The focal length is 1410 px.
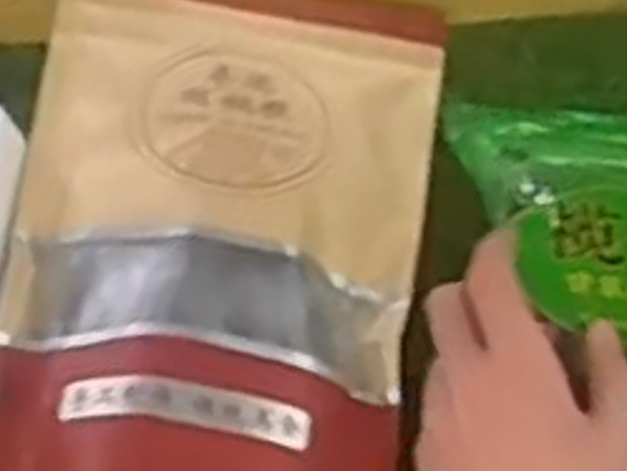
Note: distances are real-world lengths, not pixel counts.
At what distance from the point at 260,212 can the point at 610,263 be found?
161mm

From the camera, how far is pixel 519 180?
671mm

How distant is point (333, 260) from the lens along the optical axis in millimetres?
638

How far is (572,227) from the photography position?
0.651 meters

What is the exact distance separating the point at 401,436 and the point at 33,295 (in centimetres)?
17.2

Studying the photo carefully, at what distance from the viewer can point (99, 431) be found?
0.570 meters

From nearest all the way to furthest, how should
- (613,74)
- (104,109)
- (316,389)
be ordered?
1. (316,389)
2. (104,109)
3. (613,74)

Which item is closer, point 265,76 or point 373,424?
point 373,424

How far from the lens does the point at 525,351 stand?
23.02 inches

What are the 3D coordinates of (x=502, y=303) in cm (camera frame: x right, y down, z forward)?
(8.0, 2.9, 59.9)

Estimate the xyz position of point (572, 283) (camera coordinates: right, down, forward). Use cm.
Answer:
(11.7, 2.2, 63.6)

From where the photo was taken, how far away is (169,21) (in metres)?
0.705

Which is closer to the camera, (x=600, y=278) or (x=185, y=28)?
(x=600, y=278)

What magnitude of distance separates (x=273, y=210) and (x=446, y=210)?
0.095 meters

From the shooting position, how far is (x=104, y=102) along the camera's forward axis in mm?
667

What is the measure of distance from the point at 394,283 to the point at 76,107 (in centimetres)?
17.2

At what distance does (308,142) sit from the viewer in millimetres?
656

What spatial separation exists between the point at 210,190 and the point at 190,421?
0.375 ft

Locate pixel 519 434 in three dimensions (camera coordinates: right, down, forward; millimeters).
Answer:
(84, 81, 578)

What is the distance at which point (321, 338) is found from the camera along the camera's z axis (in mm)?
620

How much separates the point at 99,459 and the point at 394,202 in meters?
0.191

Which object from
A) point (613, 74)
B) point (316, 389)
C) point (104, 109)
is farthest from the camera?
point (613, 74)

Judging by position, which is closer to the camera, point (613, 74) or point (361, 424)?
point (361, 424)
